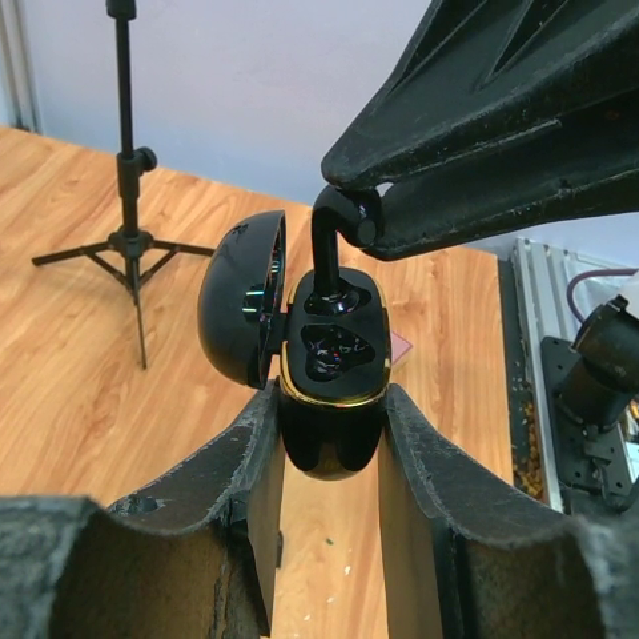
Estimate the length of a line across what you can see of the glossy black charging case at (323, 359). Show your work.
True size ≈ 5.2 cm
Endpoints: (223, 237), (381, 430)
Apparent size = √((381 - 223)² + (430 - 237)²) = 249 px
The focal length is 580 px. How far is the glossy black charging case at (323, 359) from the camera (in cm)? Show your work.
Distance from the camera = focal length · true size / apparent size = 580 · 5.2 / 249 = 12.1 cm
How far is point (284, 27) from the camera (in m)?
0.69
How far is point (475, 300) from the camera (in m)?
0.71
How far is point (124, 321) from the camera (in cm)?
56.8
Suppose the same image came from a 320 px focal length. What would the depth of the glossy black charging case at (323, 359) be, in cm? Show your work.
Distance from the camera = focal length · true size / apparent size = 320 · 5.2 / 249 = 6.7 cm
